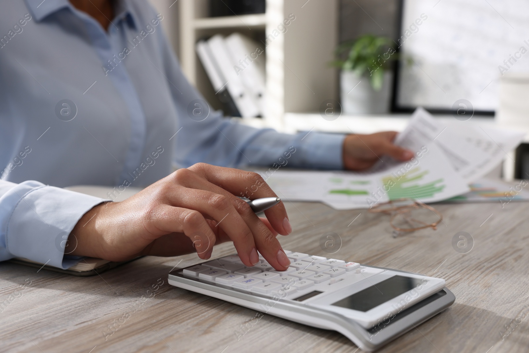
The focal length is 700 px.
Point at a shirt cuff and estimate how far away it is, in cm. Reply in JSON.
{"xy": [322, 150], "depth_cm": 123.0}
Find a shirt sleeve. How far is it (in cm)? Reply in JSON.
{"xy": [237, 136], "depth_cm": 131.4}
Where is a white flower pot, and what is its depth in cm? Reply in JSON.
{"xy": [364, 94], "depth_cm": 182.5}
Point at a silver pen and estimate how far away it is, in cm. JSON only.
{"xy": [263, 203], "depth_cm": 75.9}
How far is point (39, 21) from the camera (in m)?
0.994
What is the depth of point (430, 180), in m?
1.067
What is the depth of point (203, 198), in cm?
74.2
